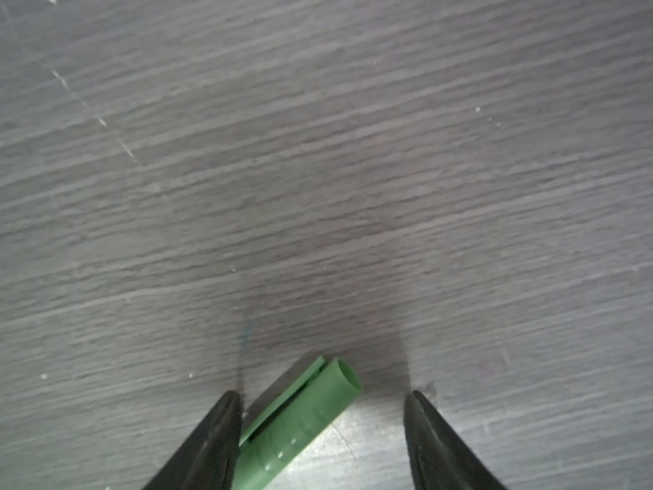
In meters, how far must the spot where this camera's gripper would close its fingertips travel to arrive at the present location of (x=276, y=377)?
0.018

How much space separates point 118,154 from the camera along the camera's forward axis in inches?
3.58

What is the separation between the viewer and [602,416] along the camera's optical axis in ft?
0.326

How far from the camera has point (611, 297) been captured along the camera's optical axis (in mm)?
95

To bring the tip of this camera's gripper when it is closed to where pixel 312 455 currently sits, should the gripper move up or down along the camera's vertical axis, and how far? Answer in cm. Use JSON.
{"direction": "down", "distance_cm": 2.2}

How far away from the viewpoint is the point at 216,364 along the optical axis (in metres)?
0.097

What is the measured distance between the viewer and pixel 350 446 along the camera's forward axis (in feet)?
0.329

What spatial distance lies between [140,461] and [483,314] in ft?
0.444

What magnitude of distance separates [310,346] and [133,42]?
0.110m

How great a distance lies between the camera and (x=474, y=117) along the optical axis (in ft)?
0.295

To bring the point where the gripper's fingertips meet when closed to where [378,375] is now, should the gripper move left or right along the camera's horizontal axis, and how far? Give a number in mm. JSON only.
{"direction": "right", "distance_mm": 20}

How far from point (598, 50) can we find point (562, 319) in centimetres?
8.2

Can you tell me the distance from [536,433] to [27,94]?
0.679ft

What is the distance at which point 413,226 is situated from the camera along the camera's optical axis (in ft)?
0.305

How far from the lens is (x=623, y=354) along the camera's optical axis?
0.319ft

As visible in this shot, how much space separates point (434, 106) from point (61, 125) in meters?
0.122

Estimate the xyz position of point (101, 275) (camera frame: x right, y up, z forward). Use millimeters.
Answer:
(-78, -10, 95)

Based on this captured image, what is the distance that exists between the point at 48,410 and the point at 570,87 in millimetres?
209

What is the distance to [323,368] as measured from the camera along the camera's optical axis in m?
0.096

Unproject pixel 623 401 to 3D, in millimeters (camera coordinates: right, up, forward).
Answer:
(106, -52, 99)

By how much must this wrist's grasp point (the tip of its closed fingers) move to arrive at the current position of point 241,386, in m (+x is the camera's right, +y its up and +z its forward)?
(-0.029, 0.004, 0.004)

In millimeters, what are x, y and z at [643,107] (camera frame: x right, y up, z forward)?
(102, 41, 90)
